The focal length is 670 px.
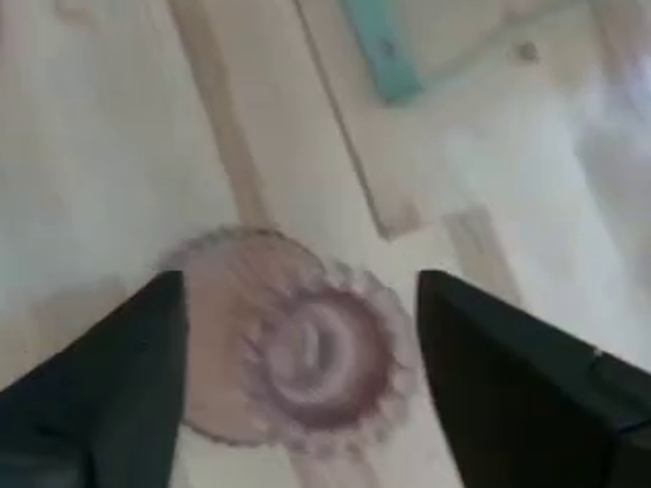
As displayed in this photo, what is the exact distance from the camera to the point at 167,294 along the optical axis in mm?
94

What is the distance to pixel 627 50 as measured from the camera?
0.274 m

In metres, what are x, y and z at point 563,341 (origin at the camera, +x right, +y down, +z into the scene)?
(0.028, 0.011, 0.083)

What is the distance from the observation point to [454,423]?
0.315 feet

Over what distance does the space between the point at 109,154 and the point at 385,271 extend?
3.98 inches

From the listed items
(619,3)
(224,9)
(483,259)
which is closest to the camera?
(224,9)

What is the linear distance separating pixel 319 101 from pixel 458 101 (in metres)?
0.054

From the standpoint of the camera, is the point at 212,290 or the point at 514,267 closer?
the point at 212,290

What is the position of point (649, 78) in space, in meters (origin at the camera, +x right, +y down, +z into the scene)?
(0.128, -0.066, 0.275)

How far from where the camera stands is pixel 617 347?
0.853 ft

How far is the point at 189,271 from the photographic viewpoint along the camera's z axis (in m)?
0.216

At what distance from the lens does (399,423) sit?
0.235 m

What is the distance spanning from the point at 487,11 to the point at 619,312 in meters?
0.123

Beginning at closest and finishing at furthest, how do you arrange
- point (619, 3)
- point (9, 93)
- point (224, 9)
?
1. point (9, 93)
2. point (224, 9)
3. point (619, 3)

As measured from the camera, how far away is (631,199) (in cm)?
26.8

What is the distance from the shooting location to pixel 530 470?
0.078 m

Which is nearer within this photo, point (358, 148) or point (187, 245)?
point (187, 245)

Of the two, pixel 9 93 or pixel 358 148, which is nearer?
pixel 9 93

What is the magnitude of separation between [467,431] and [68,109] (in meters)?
0.168

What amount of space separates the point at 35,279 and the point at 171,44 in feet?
0.294

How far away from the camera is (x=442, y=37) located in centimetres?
25.0

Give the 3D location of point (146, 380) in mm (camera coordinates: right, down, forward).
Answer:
(-21, 16, 76)
